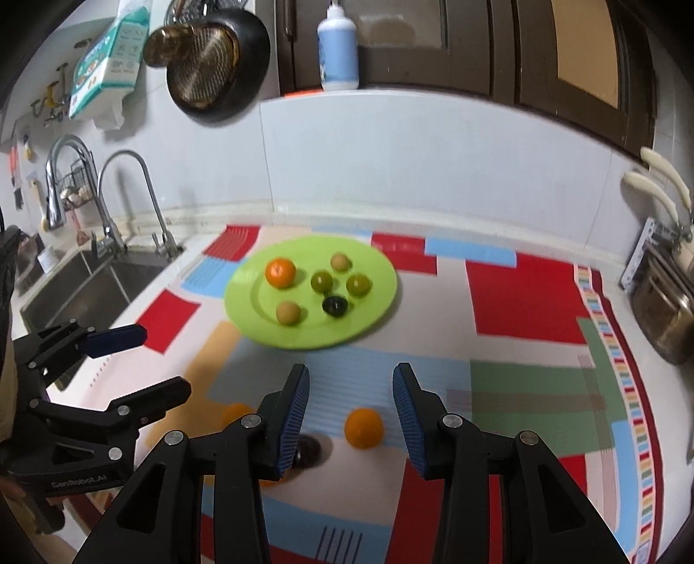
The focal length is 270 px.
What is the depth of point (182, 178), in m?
0.448
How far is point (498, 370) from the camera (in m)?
0.241
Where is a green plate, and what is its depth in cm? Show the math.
Pixel: (251, 302)
Edge pixels: (225, 310), (395, 274)
Span in the image = √((395 − 225)² + (310 − 274)²) = 174 px
Real span ≈ 21.4 cm
Depth = focal length × real span ÷ span in the image = 270 × 21.4 ÷ 174 = 33.2 cm
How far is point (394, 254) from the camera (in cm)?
39.5
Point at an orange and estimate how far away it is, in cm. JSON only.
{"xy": [362, 425], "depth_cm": 18.3}
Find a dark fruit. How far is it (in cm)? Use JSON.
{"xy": [336, 306], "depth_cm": 28.6}
